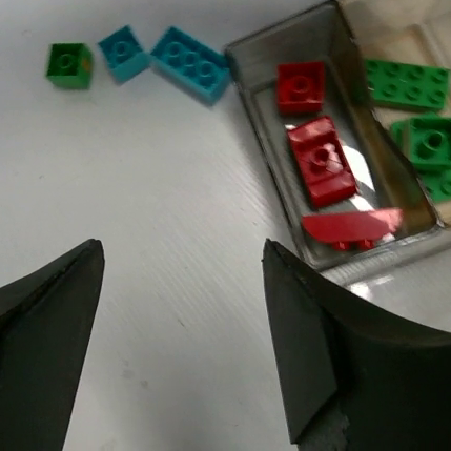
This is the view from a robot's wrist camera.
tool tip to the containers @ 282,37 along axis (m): 0.18
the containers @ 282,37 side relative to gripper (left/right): right
